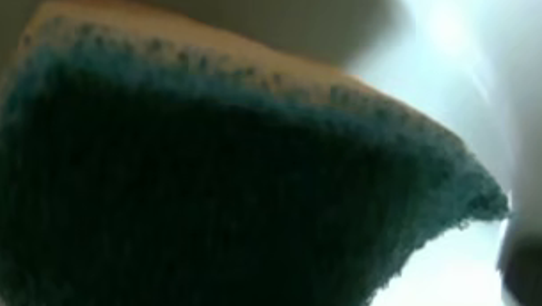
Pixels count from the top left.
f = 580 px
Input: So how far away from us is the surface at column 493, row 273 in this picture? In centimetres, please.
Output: 13.4cm.
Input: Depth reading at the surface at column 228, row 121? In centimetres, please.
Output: 6.5cm.
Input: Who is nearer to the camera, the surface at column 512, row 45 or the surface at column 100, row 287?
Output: The surface at column 100, row 287.
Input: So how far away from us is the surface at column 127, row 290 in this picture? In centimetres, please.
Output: 6.4cm.
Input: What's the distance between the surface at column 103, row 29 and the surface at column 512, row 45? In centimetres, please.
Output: 7.2cm.
